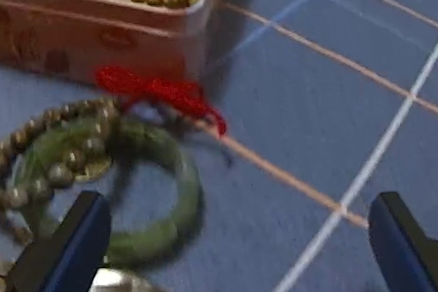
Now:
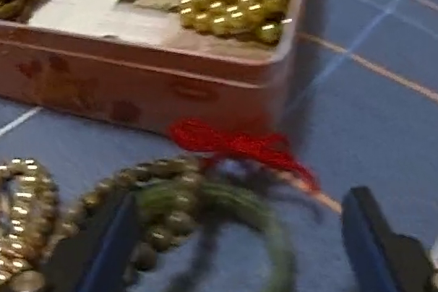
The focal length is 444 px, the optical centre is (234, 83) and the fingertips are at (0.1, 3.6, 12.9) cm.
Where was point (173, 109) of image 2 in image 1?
[100, 57]
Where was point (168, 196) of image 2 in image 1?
[87, 130]
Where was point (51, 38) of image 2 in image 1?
out of view
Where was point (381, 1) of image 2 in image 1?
out of view
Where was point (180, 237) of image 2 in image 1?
[94, 165]
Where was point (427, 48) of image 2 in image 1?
[351, 25]
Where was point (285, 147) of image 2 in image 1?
[201, 96]
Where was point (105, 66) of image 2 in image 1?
[41, 17]
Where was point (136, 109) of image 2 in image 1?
[67, 58]
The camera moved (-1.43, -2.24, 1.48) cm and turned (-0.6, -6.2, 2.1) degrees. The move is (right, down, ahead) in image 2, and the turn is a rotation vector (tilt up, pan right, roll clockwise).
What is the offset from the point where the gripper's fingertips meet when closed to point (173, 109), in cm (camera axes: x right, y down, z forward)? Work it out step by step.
Match in image 1: (100, 57)
Lens distortion: small
Corrected for the turn = (100, 57) rotated by (0.6, 6.2, -2.1) degrees = (150, 57)
Disparity in y = 57 - 109 = -52 px
Pixels from centre = 57 - 83 = -26 px
Depth = (focal length * move down - pixels from centre * move ahead) / disparity = (444 * (-2.24) - (-26) * 1.48) / (-52) = (-994.56 - (-38.48)) / (-52) = -956.08 / (-52) = 18.4 cm
Right of the camera = (x - centre x) * depth / focal length = (173 - 234) * 18.4 / 444 = -2.5 cm
Down from the camera = (y - centre y) * depth / focal length = (109 - 83) * 18.4 / 444 = 1.1 cm
Offset = (right, down, depth) - fingertips = (-2.5, 1.1, 18.4) - (0.1, 3.6, 12.9) = (-2.6, -2.5, 5.5) cm
Would the fingertips close on that exact spot? no
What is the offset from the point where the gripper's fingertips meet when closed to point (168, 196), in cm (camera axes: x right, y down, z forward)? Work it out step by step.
Match in image 1: (87, 130)
Lens distortion: small
Corrected for the turn = (87, 130) rotated by (0.6, 6.2, -2.1) degrees = (140, 128)
Disparity in y = 128 - 196 = -68 px
Pixels from centre = 128 - 83 = 45 px
Depth = (focal length * move down - pixels from centre * move ahead) / disparity = (444 * (-2.24) - 45 * 1.48) / (-68) = (-994.56 - 66.6) / (-68) = -1061.16 / (-68) = 15.6 cm
Right of the camera ~ -2.4 cm
Down from the camera ~ 4.1 cm
Offset = (right, down, depth) - fingertips = (-2.4, 4.1, 15.6) - (0.1, 3.6, 12.9) = (-2.5, 0.5, 2.7) cm
Would the fingertips close on that exact spot? no
